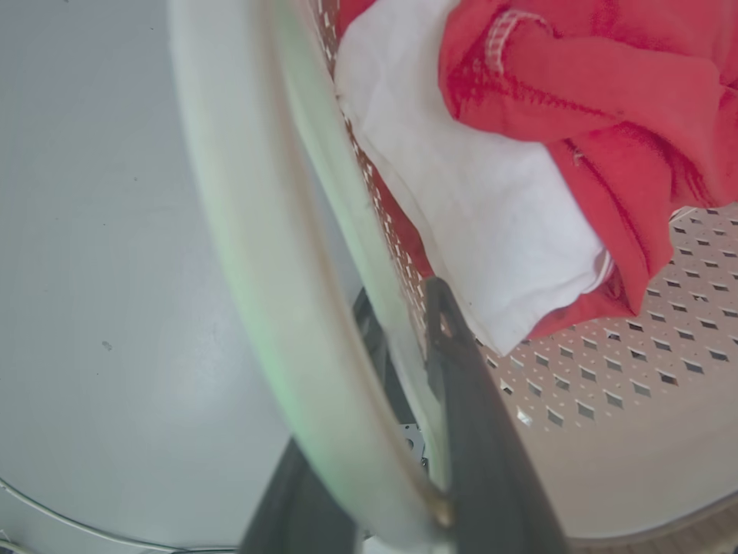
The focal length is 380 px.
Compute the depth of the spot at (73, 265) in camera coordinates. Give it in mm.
472 millimeters
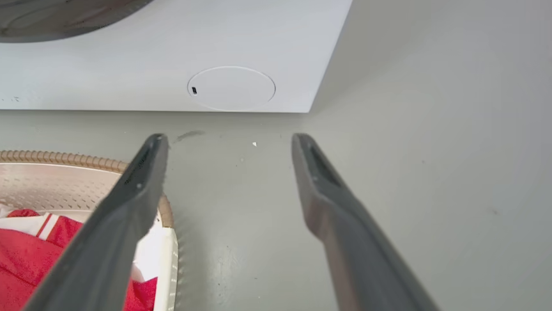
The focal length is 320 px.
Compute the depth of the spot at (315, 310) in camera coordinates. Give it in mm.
394 millimeters
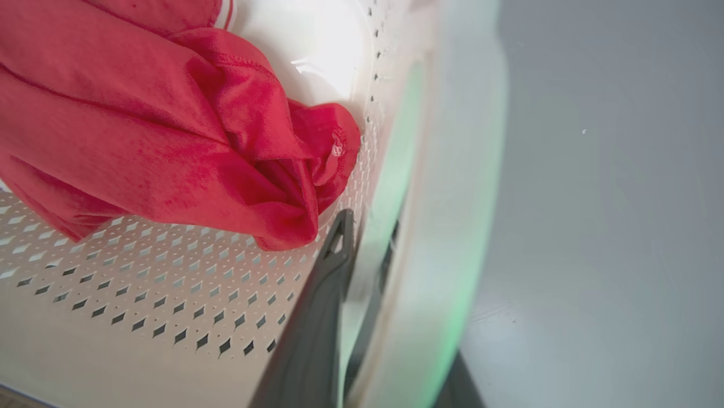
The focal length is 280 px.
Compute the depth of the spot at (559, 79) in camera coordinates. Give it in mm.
230 millimeters
